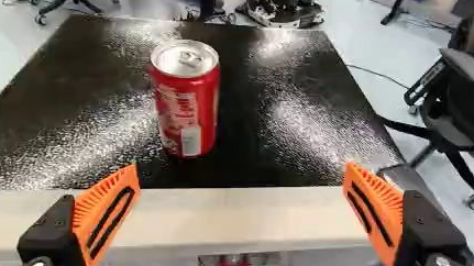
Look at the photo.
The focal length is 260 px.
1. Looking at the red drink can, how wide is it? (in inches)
Approx. 2.2 in
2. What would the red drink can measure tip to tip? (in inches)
Approx. 4.4 in
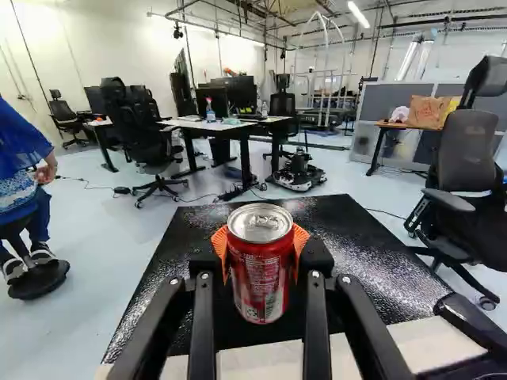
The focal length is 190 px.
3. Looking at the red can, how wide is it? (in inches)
Approx. 2.0 in
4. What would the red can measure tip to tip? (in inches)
Approx. 4.5 in
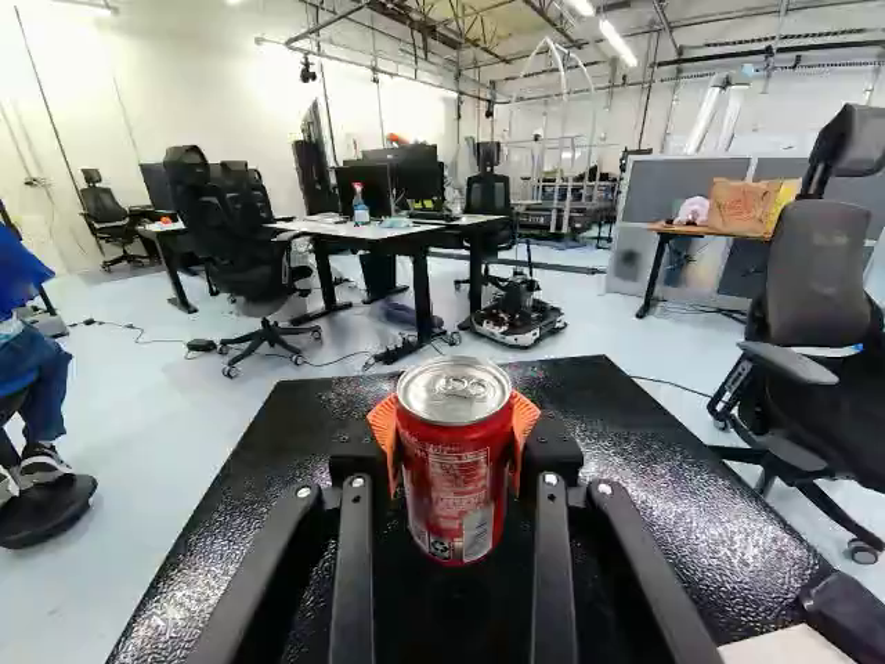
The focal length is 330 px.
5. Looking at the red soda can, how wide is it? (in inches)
Approx. 2.0 in
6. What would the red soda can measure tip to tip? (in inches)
Approx. 4.5 in
